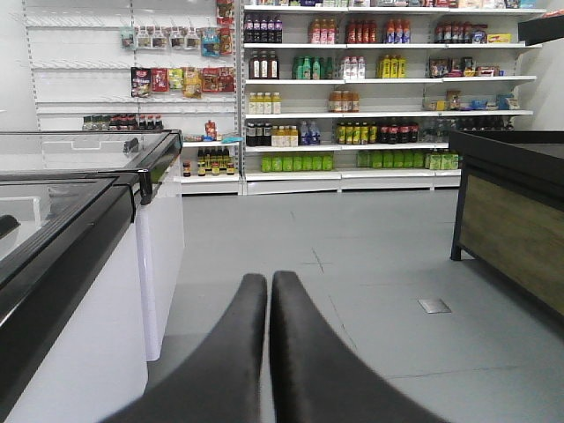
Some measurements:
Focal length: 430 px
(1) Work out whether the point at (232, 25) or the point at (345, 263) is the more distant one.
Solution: point at (232, 25)
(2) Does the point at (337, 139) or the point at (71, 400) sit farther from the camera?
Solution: point at (337, 139)
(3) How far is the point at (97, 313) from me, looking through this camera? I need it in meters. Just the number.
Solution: 0.67
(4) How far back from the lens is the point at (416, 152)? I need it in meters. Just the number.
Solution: 4.26
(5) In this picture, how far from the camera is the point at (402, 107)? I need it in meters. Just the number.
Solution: 4.28
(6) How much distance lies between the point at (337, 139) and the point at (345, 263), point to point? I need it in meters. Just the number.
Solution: 1.95
